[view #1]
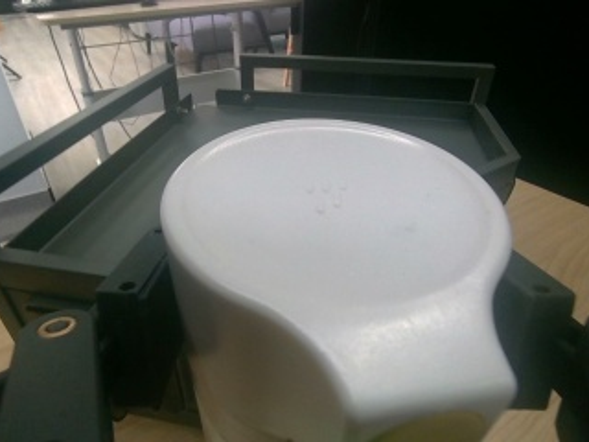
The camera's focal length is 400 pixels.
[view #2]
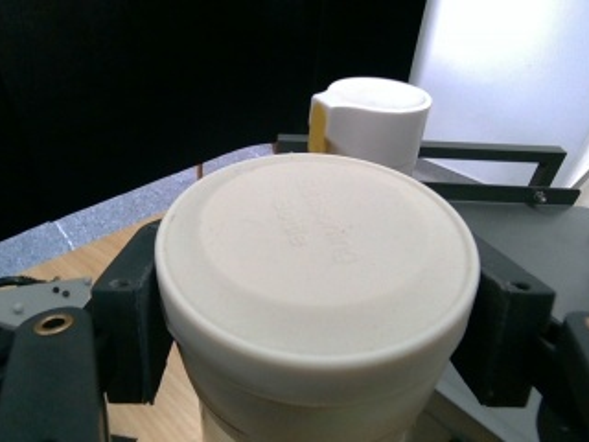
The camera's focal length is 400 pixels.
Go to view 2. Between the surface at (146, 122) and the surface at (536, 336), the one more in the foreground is the surface at (536, 336).
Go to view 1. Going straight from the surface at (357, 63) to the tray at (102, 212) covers twenty-seven centimetres.
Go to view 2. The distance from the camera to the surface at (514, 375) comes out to eight centimetres.
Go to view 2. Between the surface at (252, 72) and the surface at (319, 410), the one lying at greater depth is the surface at (252, 72).
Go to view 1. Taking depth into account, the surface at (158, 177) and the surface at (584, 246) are thirty-nine centimetres apart.
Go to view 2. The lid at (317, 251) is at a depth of seven centimetres.
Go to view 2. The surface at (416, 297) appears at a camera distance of six centimetres.
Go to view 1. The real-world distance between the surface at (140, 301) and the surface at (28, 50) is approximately four hundred ninety-four centimetres.
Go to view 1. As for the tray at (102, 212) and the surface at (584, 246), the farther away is the surface at (584, 246).
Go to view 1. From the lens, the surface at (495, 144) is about thirty-one centimetres away.
